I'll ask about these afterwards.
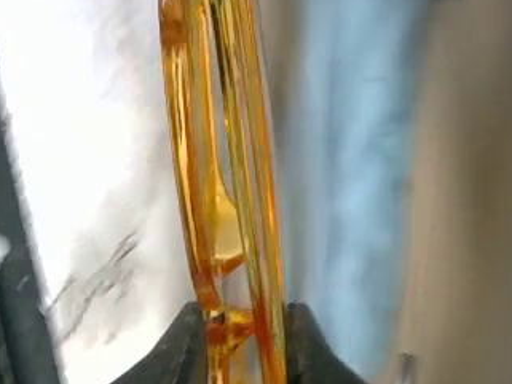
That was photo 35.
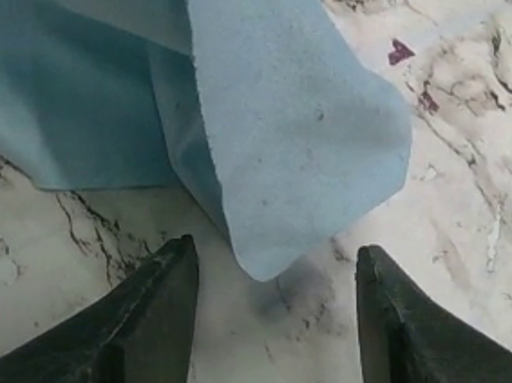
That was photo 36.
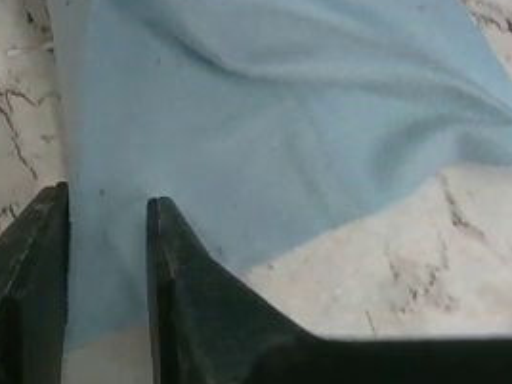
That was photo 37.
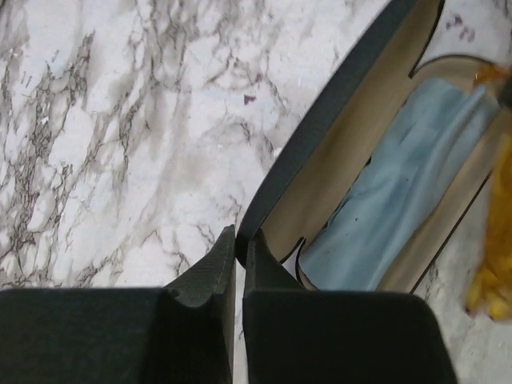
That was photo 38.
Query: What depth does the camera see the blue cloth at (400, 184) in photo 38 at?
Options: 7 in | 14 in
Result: 7 in
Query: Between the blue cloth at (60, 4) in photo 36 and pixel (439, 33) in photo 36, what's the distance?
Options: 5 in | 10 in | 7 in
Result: 5 in
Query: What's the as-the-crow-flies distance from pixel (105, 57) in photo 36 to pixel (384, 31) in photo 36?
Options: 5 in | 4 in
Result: 4 in
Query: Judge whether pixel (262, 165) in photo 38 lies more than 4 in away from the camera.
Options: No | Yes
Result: Yes
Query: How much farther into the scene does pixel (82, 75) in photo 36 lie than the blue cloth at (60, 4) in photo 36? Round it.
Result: 1 in.
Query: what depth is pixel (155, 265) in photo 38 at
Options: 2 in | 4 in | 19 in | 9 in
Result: 9 in
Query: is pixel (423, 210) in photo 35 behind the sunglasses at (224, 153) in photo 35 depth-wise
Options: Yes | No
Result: Yes
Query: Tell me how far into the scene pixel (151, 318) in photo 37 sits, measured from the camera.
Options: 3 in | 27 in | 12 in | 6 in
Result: 6 in
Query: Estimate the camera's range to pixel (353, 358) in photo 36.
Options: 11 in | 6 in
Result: 6 in
